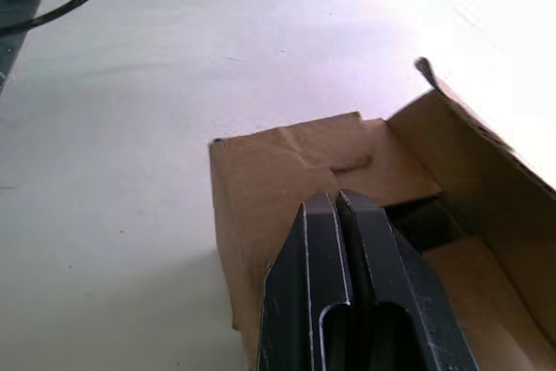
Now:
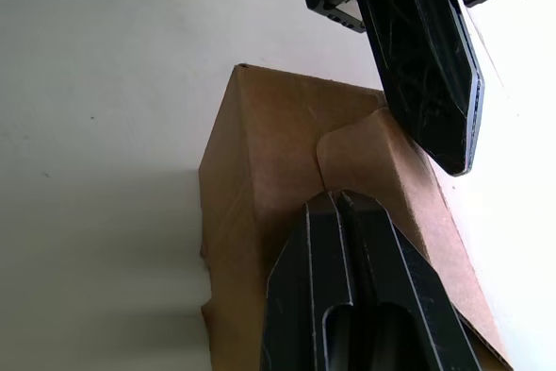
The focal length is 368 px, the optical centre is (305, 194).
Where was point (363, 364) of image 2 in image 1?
on the gripper
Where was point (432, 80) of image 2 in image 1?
moved
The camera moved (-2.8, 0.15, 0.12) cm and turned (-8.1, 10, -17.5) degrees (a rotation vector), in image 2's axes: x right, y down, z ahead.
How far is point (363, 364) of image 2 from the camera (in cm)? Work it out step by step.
Match in image 1: it moves with the camera, so can't triangulate
Depth by eye ≈ 6.3 cm
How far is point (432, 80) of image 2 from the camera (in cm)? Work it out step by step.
Match in image 1: it moved, so can't triangulate
Depth by eye ≈ 10.4 cm
